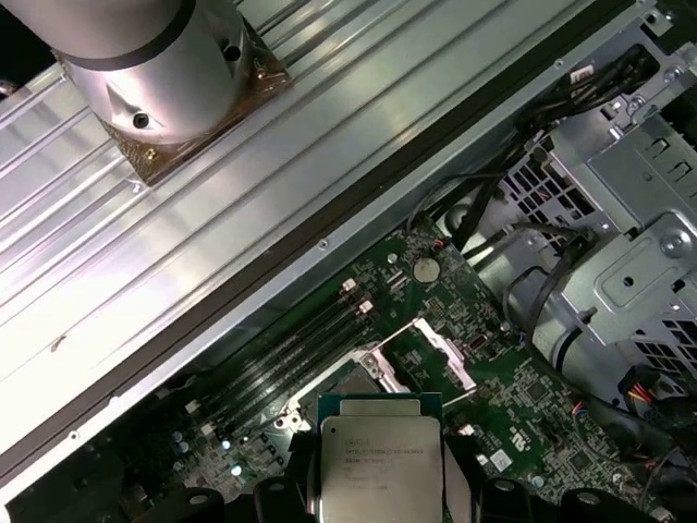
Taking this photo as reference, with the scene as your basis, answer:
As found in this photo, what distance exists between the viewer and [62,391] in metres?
0.363

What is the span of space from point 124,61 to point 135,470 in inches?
11.52

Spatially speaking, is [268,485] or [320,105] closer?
[268,485]

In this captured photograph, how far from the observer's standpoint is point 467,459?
0.126 m

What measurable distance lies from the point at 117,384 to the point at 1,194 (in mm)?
312

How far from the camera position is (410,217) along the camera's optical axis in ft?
1.024

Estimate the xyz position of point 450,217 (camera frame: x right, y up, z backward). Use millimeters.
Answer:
(85, 42, -359)

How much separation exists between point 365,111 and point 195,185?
0.536ft

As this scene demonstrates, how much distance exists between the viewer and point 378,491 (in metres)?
0.141

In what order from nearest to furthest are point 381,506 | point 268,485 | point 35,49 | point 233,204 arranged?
1. point 268,485
2. point 381,506
3. point 233,204
4. point 35,49

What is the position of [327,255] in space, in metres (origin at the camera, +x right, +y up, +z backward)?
(-0.010, 0.005, -0.194)

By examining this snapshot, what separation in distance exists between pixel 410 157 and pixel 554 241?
192mm

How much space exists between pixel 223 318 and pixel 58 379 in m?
0.271

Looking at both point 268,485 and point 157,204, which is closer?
point 268,485

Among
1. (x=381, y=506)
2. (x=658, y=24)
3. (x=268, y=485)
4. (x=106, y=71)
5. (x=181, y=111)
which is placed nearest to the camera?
(x=268, y=485)

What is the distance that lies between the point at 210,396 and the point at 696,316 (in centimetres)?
32.7

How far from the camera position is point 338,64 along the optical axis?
0.386 metres

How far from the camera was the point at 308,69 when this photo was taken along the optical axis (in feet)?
1.268

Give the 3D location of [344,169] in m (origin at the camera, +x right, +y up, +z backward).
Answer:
(-0.003, 0.085, -0.373)

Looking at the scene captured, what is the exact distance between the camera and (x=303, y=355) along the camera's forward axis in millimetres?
331

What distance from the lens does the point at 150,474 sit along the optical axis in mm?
325

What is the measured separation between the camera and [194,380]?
1.074 ft

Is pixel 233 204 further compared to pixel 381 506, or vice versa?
pixel 233 204
